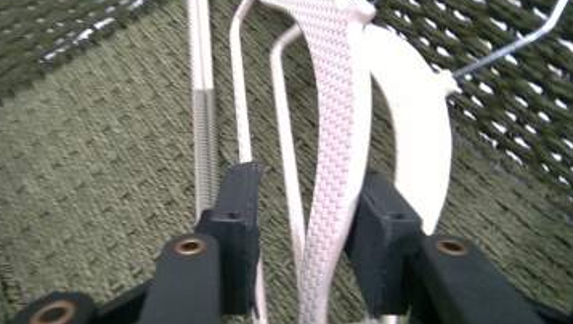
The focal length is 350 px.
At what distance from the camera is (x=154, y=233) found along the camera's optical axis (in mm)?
190

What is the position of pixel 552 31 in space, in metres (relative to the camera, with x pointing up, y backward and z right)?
(0.051, -0.143, 0.104)

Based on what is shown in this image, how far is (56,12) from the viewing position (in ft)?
0.775

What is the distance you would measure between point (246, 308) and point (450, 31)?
160 millimetres

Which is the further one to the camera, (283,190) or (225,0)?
(225,0)

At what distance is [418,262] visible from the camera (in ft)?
0.238

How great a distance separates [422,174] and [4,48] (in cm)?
27.9

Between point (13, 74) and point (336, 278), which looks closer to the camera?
point (336, 278)

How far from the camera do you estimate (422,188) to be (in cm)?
9.8

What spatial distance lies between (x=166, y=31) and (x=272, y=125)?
12.2 cm

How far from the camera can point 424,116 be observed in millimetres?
100

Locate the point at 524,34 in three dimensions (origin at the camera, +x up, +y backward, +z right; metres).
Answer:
(0.053, -0.151, 0.098)

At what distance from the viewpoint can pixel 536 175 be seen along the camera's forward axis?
0.621 ft

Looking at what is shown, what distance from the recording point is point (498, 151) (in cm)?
19.6

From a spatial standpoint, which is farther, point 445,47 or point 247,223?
point 445,47

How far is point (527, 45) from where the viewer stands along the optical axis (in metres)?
0.153

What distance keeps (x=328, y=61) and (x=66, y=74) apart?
0.241m
